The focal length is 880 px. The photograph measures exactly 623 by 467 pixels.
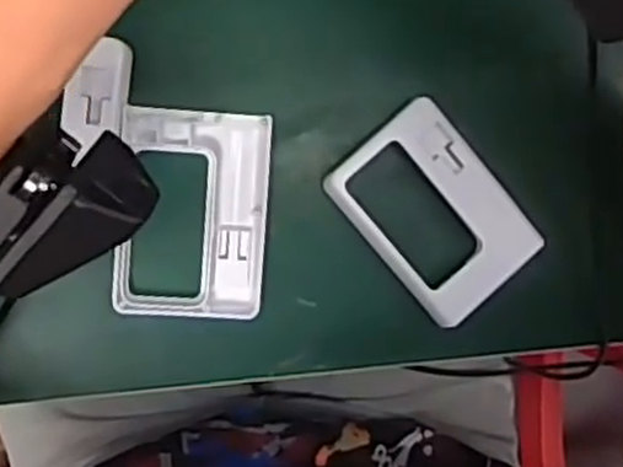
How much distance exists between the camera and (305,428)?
532mm

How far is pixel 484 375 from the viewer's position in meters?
0.60

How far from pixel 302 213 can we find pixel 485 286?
94 millimetres

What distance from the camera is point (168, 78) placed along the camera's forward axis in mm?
406

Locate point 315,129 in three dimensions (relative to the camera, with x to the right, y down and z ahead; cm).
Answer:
(0.2, -4.9, 42.0)

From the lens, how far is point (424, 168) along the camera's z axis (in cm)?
41.5

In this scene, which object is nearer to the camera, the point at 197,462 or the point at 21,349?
the point at 21,349

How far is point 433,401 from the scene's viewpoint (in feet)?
1.94

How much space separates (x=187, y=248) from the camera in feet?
1.35

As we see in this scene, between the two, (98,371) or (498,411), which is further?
(498,411)

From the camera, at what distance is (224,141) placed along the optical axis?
0.41 metres

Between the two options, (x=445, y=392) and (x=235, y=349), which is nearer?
(x=235, y=349)

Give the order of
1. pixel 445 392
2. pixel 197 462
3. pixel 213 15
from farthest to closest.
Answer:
pixel 445 392 > pixel 197 462 > pixel 213 15

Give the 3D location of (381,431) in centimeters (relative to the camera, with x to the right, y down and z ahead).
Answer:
(4.3, 12.2, 54.3)

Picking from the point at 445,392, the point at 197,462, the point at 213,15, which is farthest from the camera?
the point at 445,392

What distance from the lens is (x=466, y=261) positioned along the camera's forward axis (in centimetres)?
42.3

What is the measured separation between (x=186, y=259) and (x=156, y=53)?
96 millimetres

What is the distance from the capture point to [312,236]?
426 millimetres

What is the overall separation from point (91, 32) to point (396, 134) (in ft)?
0.68

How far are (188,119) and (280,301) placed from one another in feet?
0.32

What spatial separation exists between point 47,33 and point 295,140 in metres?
0.21

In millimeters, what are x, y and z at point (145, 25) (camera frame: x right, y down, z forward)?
(-75, -95, 400)

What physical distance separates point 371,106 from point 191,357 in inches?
5.95
